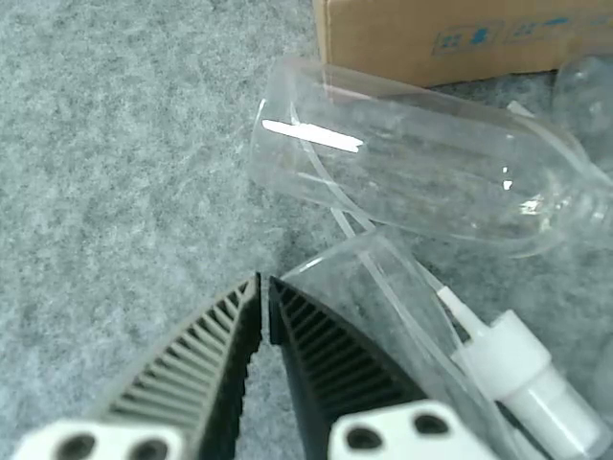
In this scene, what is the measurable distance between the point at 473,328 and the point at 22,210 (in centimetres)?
18.2

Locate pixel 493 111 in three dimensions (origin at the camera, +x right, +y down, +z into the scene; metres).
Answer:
(0.066, -0.043, 0.152)

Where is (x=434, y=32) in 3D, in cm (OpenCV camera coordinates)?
(4.0, -6.3, 13.5)

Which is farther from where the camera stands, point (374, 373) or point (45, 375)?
point (45, 375)

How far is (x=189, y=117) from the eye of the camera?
182 millimetres

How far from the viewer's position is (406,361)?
14.1cm

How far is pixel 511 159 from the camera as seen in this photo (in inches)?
5.65

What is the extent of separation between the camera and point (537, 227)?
0.14 m

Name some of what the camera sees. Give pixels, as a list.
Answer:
- clear bottle (412, 183)

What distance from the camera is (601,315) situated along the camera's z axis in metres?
0.14

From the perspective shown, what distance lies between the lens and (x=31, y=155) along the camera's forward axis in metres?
0.19

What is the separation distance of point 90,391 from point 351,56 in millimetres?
154

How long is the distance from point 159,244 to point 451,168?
0.11 m

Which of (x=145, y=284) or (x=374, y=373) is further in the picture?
(x=145, y=284)

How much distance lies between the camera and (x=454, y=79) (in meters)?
0.17

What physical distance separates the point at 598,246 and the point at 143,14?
206 mm

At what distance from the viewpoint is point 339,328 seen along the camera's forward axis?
0.11 m
